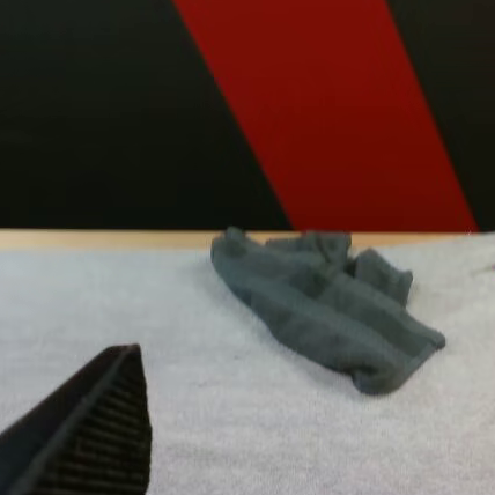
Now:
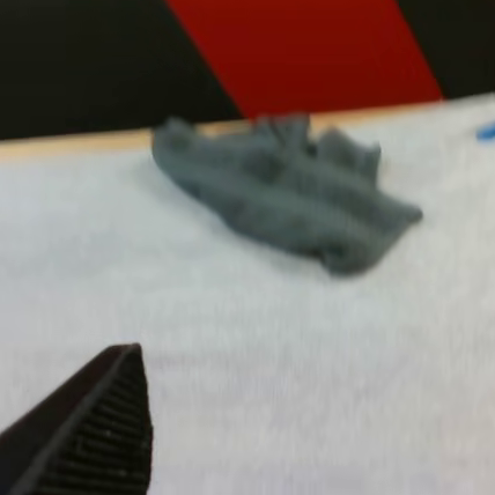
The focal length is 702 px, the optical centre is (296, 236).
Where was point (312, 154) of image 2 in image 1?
[351, 273]
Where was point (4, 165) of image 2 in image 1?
[77, 253]
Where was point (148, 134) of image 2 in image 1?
[207, 236]
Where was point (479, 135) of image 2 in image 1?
out of view
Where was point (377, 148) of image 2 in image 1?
[409, 273]
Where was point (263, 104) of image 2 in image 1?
[306, 204]
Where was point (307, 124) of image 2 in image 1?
[348, 242]
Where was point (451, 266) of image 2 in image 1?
[467, 395]
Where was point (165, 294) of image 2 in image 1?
[214, 393]
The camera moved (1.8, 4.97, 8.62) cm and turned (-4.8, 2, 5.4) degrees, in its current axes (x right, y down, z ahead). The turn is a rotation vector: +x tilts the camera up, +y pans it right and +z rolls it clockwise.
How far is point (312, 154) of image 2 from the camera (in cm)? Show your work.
Match in image 1: (351, 273)
Lens distortion: small
With the camera's turn undone = (351, 273) rotated by (4.8, -2, -5.4) degrees = (327, 210)
Parallax in y = 210 - 154 = 56 px
Pixels from centre = 210 - 236 = -26 px
Depth = (focal length * move down - pixels from centre * move ahead) / parallax = (702 * 4.97 - (-26) * 8.62) / 56 = (3488.94 - (-224.12)) / 56 = 3713.06 / 56 = 66.3 cm
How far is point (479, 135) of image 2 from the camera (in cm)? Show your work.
Match in image 1: out of view, so can't triangulate
Depth ~ 67.7 cm
